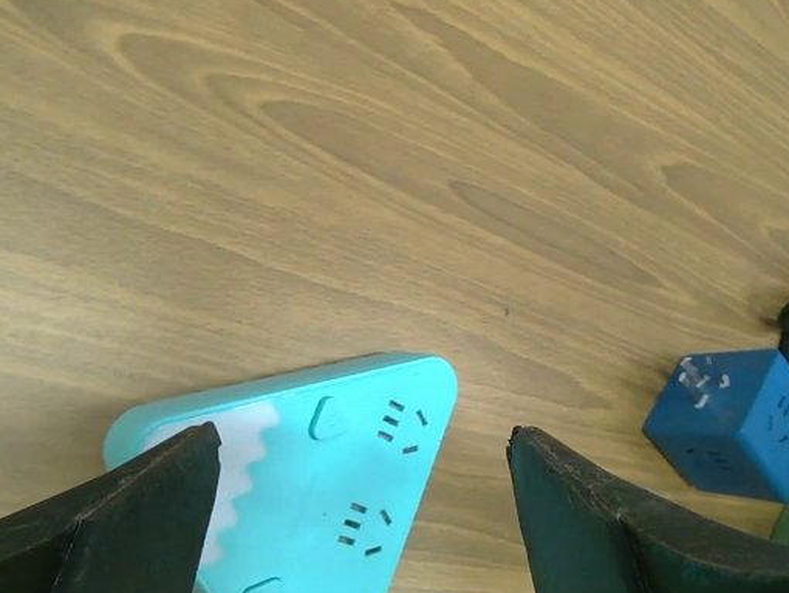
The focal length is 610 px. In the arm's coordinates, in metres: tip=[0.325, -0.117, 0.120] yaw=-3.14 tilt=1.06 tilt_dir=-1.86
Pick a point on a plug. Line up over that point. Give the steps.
Plug: at (735, 421)
Going straight down, the gripper lands at: (285, 438)
Error right in the image ~ 0.229 m
Error up in the image ~ 0.007 m
Image right, in the arm's axes = (cos(yaw), sin(yaw)) = (cos(-3.14), sin(-3.14)) = (-1.000, -0.002)
Image up, in the arm's axes = (-sin(yaw), cos(yaw)) = (0.002, -1.000)
Move = error right * image right + error up * image up = 0.229 * (-1.000, -0.002) + 0.007 * (0.002, -1.000) = (-0.229, -0.007) m
Target = tip + move = (0.325, -0.117) + (-0.229, -0.007) = (0.096, -0.124) m
Distance to move = sqrt((-0.229)**2 + (-0.007)**2) = 0.229 m
Already lined up (within 0.02 m)? 0.229 >= 0.02, so no
